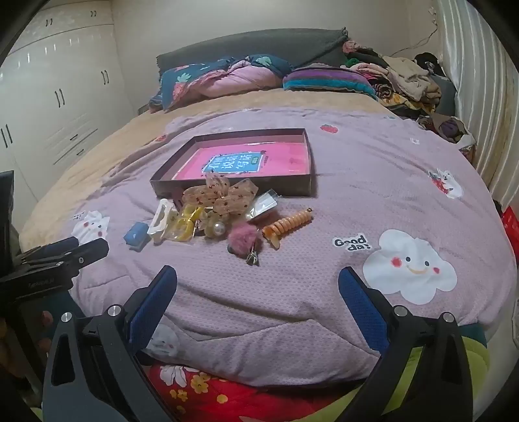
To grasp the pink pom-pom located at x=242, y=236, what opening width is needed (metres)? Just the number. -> 0.032
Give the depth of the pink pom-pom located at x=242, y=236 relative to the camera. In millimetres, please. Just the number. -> 237
